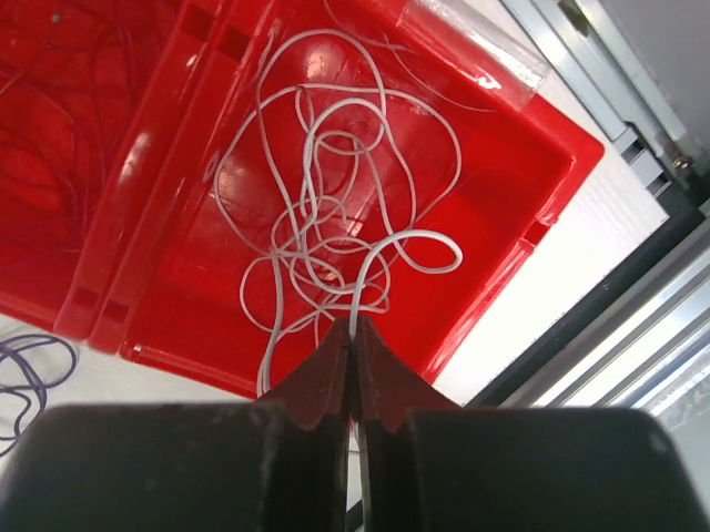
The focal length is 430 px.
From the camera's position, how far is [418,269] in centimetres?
19.3

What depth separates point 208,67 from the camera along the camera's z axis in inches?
4.42

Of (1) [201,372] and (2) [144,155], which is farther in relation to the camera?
(1) [201,372]

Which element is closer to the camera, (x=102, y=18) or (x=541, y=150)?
(x=541, y=150)

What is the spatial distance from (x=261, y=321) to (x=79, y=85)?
13.2cm

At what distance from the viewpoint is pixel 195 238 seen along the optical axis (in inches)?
8.18

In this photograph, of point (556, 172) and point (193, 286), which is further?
point (193, 286)

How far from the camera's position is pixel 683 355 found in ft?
0.937

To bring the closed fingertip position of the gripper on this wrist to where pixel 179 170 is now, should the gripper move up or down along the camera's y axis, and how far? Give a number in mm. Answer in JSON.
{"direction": "up", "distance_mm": 46}

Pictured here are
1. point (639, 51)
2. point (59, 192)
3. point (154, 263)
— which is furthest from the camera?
point (639, 51)

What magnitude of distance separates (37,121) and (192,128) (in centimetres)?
10.8

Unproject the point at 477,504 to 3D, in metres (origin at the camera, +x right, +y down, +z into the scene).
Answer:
(0.008, 0.016, 0.029)

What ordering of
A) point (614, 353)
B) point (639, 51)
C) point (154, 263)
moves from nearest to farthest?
point (154, 263)
point (639, 51)
point (614, 353)

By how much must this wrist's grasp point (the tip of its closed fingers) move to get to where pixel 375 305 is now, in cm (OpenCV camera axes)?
(1.1, -0.1, 6.6)

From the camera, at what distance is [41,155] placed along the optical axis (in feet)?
0.601

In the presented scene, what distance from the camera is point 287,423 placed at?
0.035 meters

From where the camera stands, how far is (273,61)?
177 millimetres

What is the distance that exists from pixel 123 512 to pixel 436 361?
0.145 m

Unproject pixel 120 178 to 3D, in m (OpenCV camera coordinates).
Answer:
(-0.066, -0.026, 0.121)

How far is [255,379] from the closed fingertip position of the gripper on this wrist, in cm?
7.4

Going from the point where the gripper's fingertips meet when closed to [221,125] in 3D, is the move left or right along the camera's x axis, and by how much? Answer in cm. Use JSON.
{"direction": "left", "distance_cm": 3.6}

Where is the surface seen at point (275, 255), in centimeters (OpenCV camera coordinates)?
(-4.0, -0.8, 21.6)

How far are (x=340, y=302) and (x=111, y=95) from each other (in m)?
0.137

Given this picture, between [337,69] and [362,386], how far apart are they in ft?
0.480

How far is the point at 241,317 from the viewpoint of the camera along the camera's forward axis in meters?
0.226

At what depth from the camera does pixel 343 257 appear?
0.719 ft

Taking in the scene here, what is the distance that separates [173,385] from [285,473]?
9.26 inches
